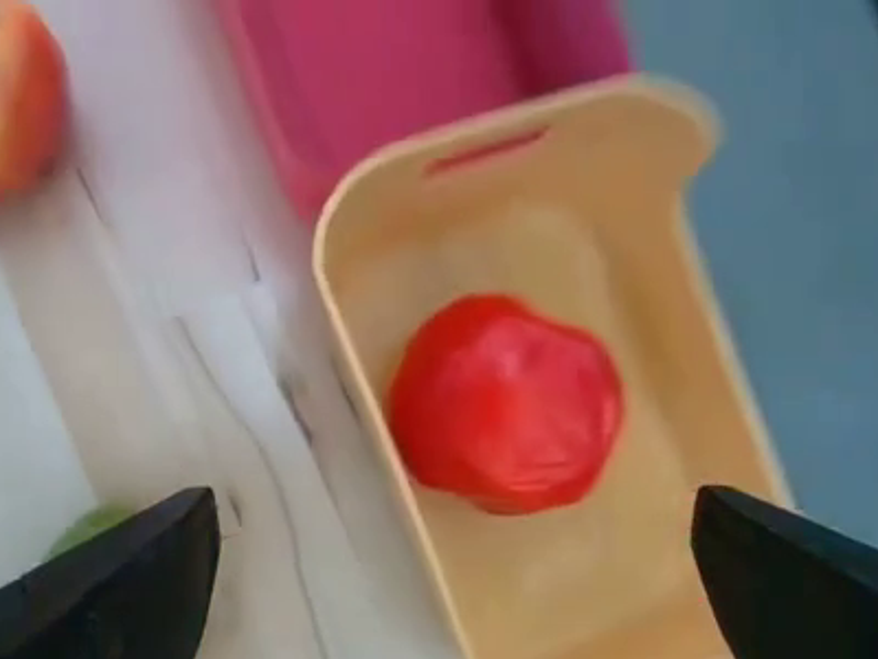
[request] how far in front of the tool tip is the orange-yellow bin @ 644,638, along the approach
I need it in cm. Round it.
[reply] 14 centimetres ahead.
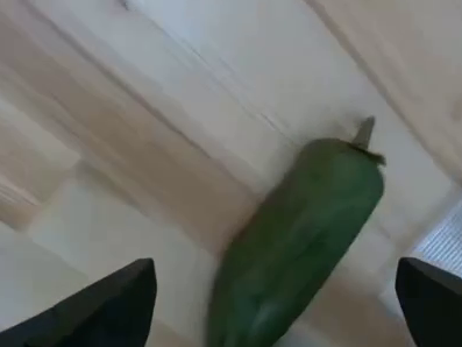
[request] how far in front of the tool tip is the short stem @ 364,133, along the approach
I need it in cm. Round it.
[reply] 9 centimetres ahead.
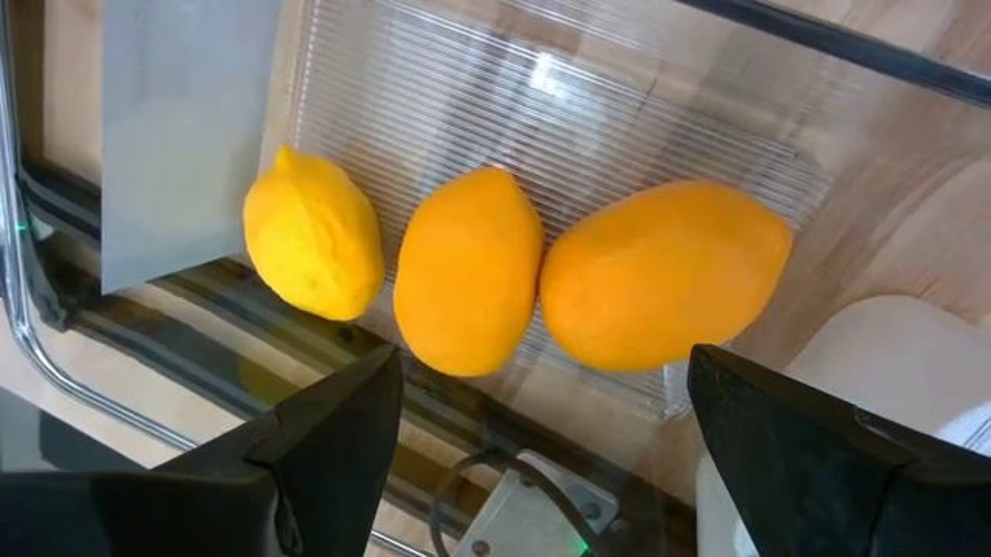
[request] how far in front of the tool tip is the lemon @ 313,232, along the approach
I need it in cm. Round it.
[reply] 8 centimetres ahead.
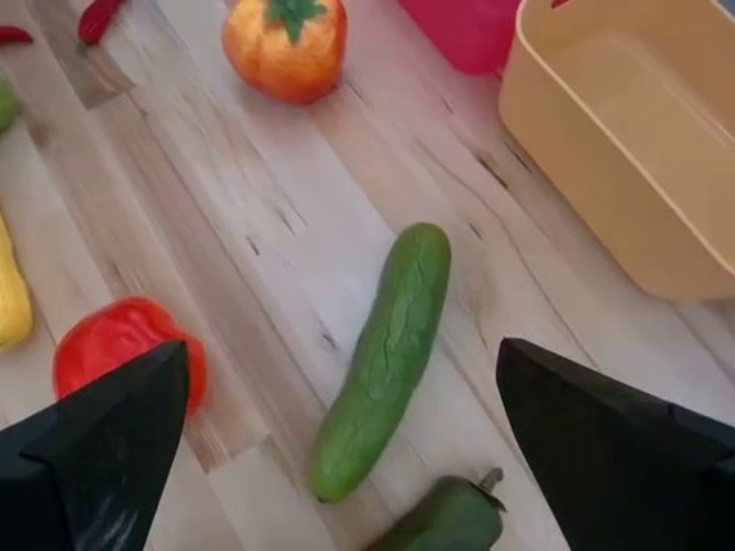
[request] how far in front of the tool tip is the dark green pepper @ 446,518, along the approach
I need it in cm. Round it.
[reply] 9 centimetres ahead.
